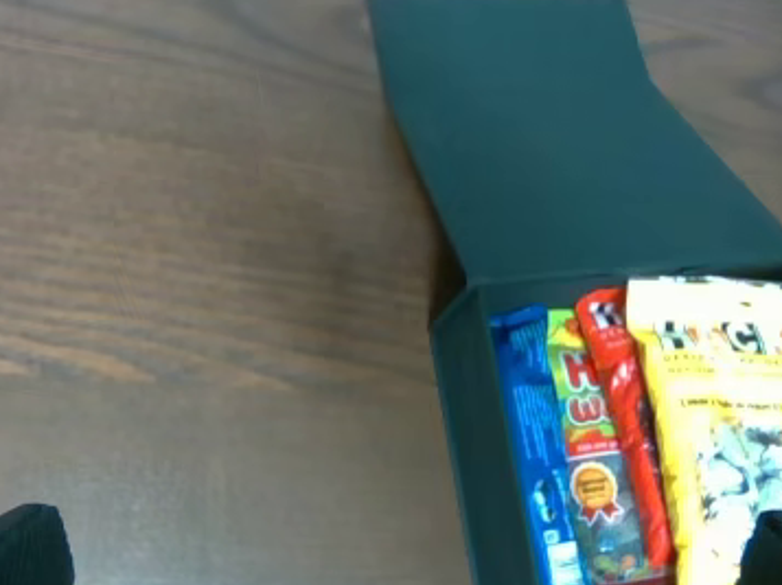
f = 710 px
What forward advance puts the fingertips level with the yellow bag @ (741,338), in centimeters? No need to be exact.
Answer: 25 cm
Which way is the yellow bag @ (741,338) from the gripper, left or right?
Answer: right
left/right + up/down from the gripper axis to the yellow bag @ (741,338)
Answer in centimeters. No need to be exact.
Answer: 18 cm to the right, 11 cm down
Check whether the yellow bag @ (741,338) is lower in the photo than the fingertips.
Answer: no
